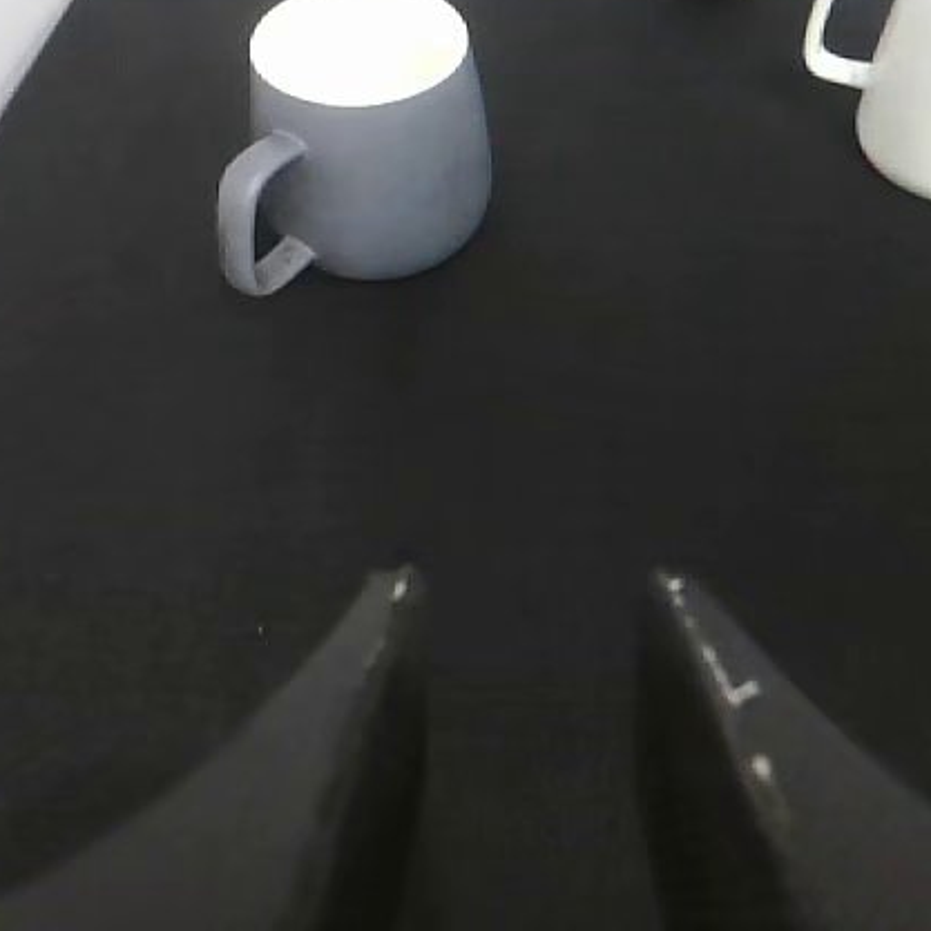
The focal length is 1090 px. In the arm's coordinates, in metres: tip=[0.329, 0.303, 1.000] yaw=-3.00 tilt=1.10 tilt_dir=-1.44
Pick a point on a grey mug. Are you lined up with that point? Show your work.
Grey mug: at (365, 132)
Spot straight below the gripper: below the image
Error right in the image ≈ -0.047 m
Error up in the image ≈ 0.235 m
Image right, in the arm's axes = (cos(yaw), sin(yaw)) = (cos(-3.00), sin(-3.00)) = (-0.990, -0.141)
Image up, in the arm's axes = (-sin(yaw), cos(yaw)) = (0.141, -0.990)
Move = error right × image right + error up × image up = -0.047 × (-0.990, -0.141) + 0.235 × (0.141, -0.990) = (0.080, -0.226) m
New position = tip + move = (0.329, 0.303) + (0.080, -0.226) = (0.409, 0.077) m
Length of the move = √(0.080² + (-0.226)²) = 0.240 m
Lined up (within 0.02 m)? 0.240 ≥ 0.02, so no
